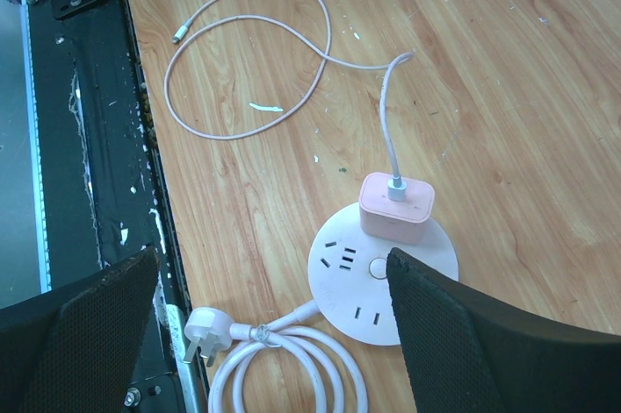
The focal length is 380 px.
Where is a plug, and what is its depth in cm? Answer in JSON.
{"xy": [394, 205], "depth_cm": 22.3}
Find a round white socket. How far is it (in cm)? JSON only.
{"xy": [348, 256], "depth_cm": 26.4}
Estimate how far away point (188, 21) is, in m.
0.395
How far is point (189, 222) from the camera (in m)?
0.333
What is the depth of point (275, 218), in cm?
31.5
